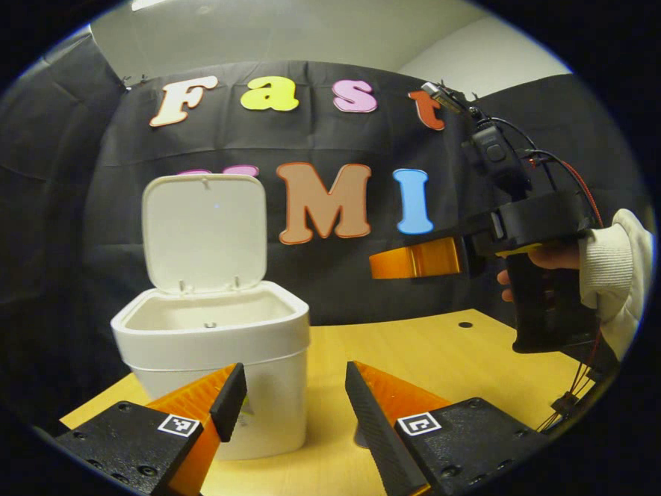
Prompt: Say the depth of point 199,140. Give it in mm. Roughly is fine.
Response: 655 millimetres

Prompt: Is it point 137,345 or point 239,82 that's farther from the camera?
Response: point 239,82

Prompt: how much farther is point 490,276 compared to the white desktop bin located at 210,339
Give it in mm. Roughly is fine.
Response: 633 millimetres

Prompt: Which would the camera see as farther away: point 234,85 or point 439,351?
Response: point 234,85

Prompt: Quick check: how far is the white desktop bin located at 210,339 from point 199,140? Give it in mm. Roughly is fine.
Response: 797 millimetres

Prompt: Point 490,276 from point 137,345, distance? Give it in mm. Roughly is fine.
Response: 1055 millimetres

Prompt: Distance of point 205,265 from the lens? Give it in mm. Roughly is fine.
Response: 326 millimetres

